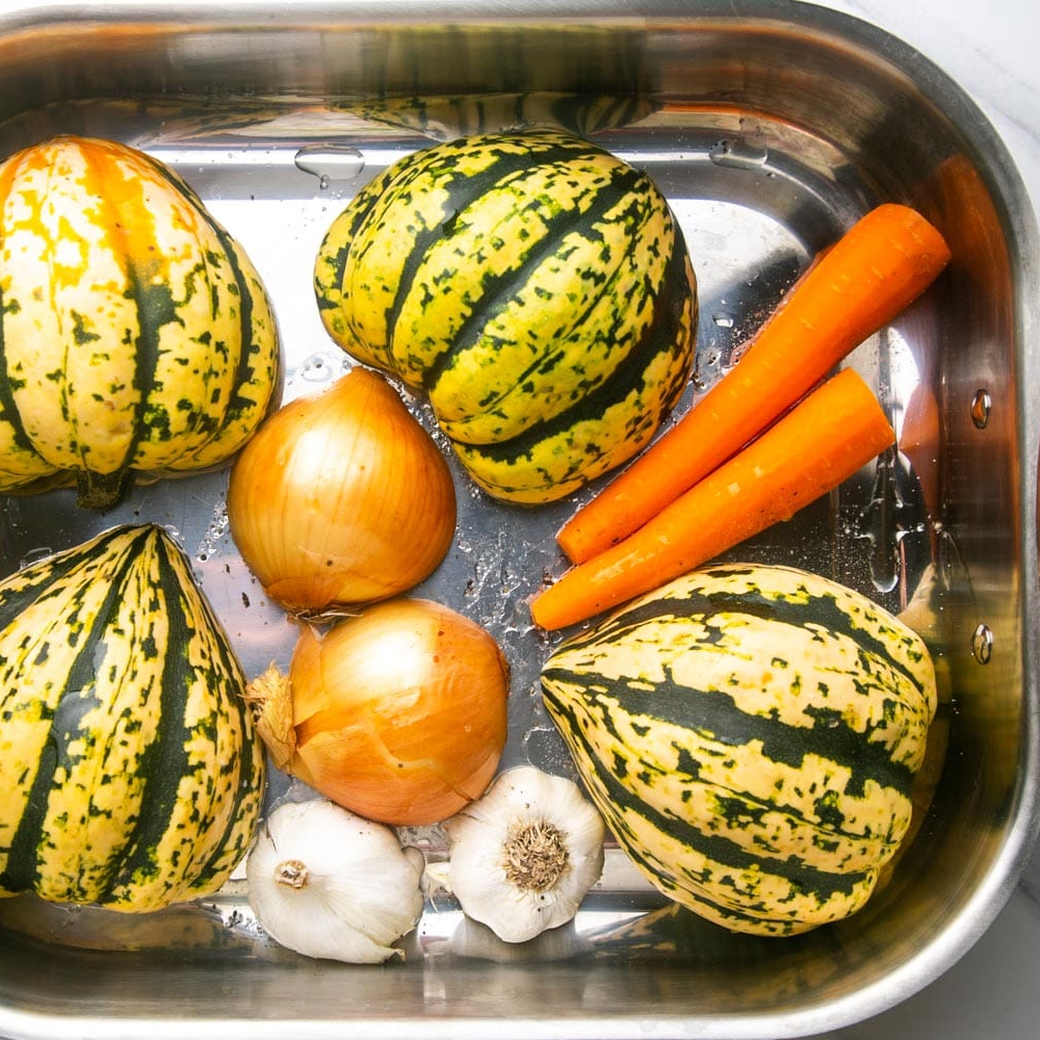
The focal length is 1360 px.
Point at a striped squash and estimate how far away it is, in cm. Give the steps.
Pixel: (750, 739)
Opposite edges: (591, 630), (897, 846)
Size in pixels = √((897 − 591)² + (846 − 630)²) = 375 px
Real size ≈ 11.3 cm
Distance from the camera = focal length × real size / size in pixels = 1360 × 11.3 / 375 = 41.0 cm
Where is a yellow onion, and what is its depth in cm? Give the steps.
Pixel: (389, 711)
Opposite edges: (258, 721), (504, 705)
Size in pixels = √((504 − 258)² + (721 − 705)²) = 247 px
Real size ≈ 8.0 cm
Distance from the camera = focal length × real size / size in pixels = 1360 × 8.0 / 247 = 44.0 cm
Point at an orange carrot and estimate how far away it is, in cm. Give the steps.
Pixel: (773, 368)
Opposite edges: (570, 559), (926, 222)
Size in pixels = √((926 − 570)² + (559 − 222)²) = 490 px
Real size ≈ 16.8 cm
Distance from the camera = focal length × real size / size in pixels = 1360 × 16.8 / 490 = 46.6 cm
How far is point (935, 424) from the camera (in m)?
0.493
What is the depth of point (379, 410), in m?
0.447
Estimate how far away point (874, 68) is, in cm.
44.3
